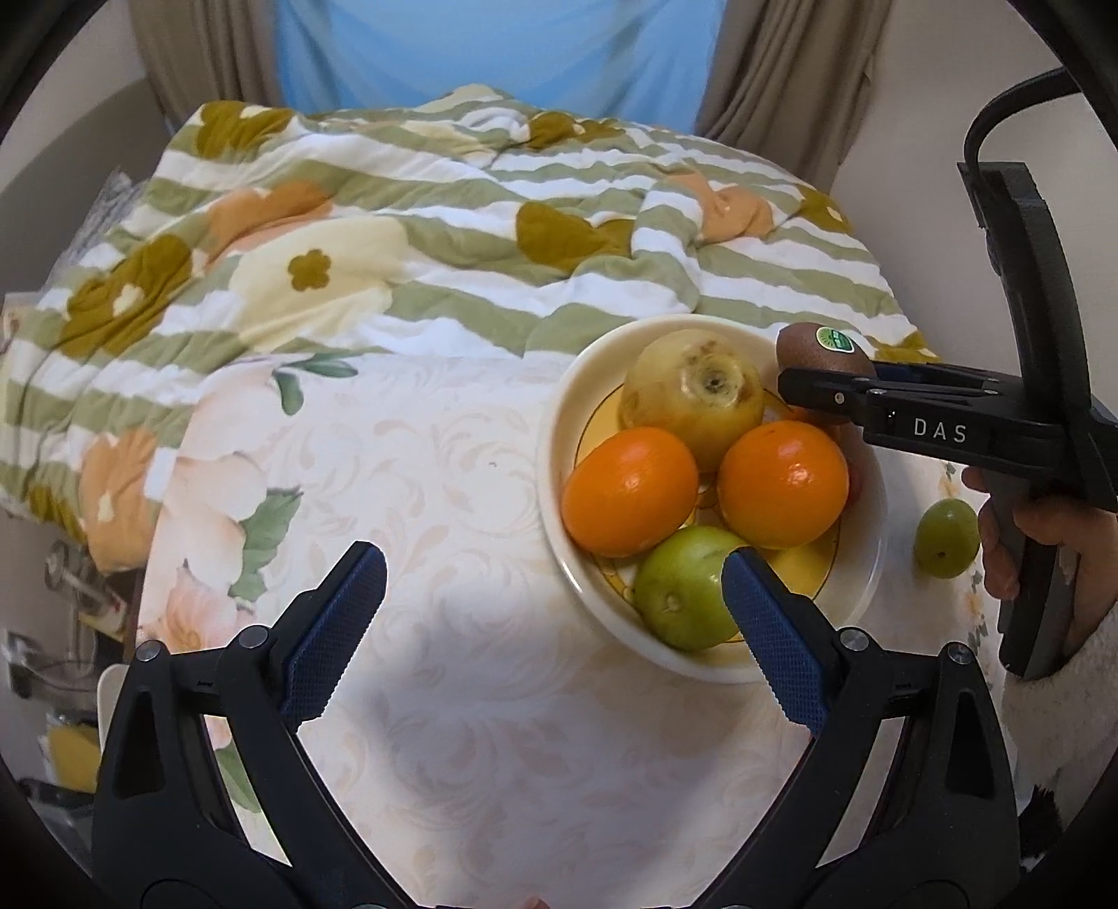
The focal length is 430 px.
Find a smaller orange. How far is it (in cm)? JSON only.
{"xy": [630, 494], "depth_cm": 15.6}
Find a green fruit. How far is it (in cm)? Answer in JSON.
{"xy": [677, 588], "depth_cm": 15.2}
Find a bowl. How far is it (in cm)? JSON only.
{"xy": [836, 569], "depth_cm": 19.5}
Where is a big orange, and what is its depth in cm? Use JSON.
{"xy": [782, 477], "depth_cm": 14.9}
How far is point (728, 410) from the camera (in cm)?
18.0
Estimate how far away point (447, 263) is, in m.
0.56
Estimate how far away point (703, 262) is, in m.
0.65
